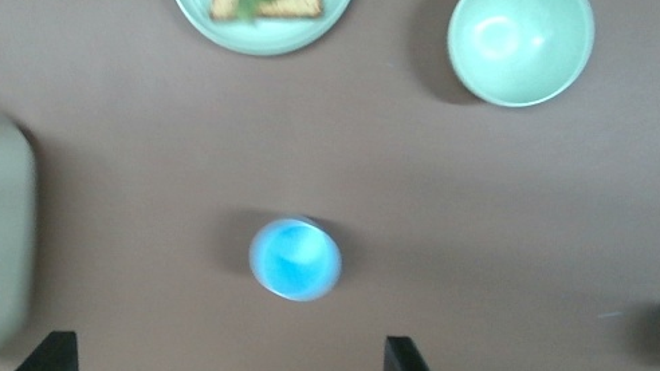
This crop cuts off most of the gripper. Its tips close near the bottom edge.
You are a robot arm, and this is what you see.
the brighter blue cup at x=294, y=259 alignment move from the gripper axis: right 4.3 centimetres and down 7.6 centimetres
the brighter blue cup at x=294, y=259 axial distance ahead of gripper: 41.0 centimetres
